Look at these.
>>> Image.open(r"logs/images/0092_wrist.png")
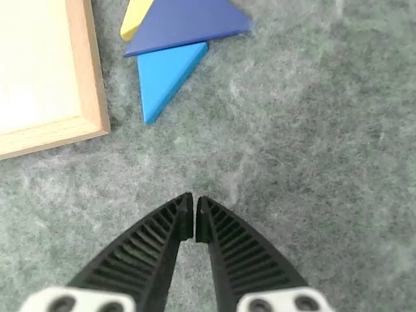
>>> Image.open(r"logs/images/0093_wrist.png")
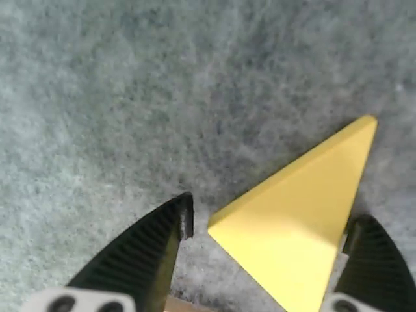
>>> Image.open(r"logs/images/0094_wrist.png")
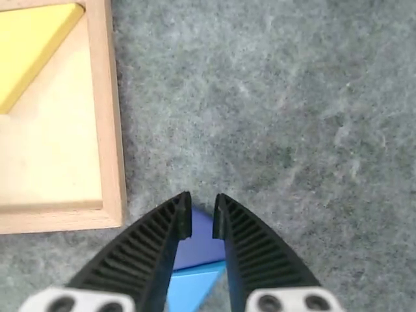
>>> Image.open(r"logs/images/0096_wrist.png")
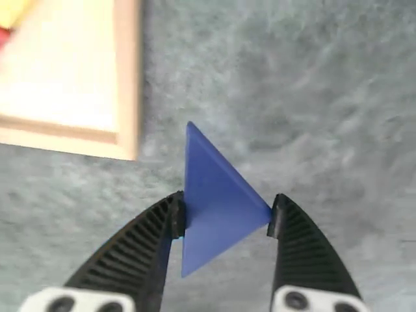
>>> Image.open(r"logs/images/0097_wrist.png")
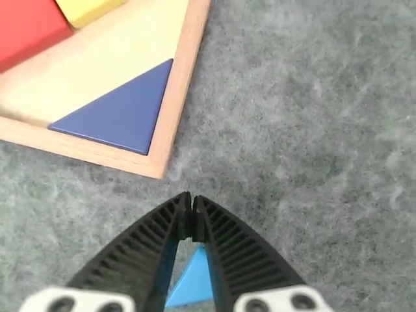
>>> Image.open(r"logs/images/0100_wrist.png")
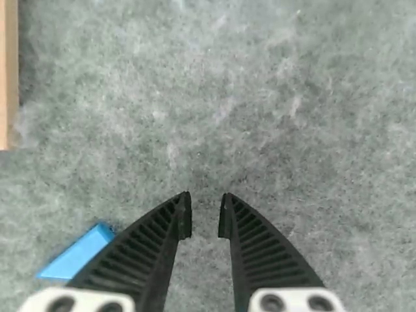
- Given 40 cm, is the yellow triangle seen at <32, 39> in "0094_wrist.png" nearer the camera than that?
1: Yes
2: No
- 1
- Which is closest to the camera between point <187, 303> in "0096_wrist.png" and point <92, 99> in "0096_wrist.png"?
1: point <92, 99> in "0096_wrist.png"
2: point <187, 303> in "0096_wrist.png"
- 1
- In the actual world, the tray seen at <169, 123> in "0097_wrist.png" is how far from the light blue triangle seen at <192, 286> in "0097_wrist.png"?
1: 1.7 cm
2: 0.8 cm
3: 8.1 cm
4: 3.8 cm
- 3
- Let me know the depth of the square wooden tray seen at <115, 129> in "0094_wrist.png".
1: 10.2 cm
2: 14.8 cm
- 2
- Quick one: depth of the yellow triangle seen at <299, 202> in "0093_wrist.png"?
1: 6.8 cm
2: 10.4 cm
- 2
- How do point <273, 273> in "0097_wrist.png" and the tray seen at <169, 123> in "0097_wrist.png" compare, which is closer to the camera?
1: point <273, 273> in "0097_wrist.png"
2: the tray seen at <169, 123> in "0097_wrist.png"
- 1
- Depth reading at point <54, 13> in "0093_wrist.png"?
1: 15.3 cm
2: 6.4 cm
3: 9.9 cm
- 3
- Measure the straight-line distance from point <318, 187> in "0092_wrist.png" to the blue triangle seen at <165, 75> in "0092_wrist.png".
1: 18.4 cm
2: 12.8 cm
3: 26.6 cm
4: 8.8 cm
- 4
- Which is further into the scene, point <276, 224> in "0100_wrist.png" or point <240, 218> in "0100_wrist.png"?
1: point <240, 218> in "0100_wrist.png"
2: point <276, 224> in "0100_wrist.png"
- 2
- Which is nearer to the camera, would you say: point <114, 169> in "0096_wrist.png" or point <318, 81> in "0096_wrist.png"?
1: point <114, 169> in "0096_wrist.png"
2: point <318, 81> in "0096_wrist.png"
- 2
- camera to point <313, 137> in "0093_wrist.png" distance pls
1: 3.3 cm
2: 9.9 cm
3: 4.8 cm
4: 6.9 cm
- 2
